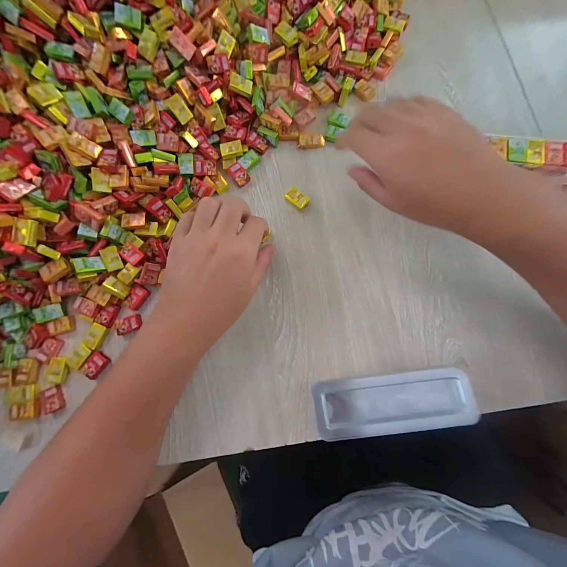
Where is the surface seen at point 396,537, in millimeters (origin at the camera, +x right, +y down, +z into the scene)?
(120, 270, 263)

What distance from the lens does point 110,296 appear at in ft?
0.911

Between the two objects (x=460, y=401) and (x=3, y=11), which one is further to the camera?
(x=3, y=11)

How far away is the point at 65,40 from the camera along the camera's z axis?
275mm

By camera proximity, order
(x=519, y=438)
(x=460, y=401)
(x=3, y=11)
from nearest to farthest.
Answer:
1. (x=460, y=401)
2. (x=3, y=11)
3. (x=519, y=438)

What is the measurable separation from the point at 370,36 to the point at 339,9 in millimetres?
51

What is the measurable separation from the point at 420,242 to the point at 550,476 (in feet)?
1.458

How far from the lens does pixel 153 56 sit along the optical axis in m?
0.274

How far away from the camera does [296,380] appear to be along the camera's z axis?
0.262 meters

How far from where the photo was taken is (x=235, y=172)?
29.5 cm

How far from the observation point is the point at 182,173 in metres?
0.288

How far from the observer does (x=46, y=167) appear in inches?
9.99

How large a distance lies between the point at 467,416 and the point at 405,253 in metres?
0.165

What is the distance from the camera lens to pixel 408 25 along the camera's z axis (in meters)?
0.338

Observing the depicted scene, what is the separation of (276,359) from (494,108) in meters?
0.419

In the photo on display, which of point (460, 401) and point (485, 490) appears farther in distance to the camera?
point (485, 490)

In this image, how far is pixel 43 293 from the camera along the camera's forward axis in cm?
28.4

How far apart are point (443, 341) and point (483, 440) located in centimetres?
31.6

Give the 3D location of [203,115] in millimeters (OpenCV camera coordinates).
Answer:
(-95, -199, 292)

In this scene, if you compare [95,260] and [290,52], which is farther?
[290,52]

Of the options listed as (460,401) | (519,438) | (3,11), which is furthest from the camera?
(519,438)

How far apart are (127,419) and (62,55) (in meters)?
0.376

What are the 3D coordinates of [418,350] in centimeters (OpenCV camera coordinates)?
(14.3, 7.0, 26.1)
